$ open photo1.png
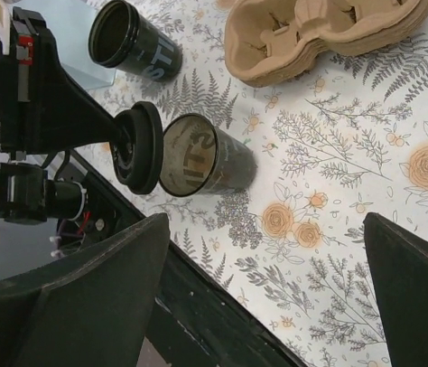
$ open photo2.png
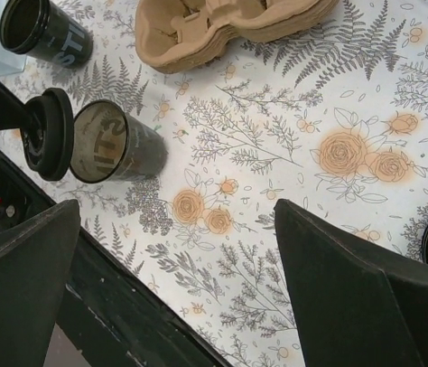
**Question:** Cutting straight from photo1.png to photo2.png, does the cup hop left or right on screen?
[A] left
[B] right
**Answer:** [A] left

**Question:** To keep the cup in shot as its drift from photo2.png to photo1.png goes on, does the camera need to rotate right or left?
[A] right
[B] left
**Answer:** [A] right

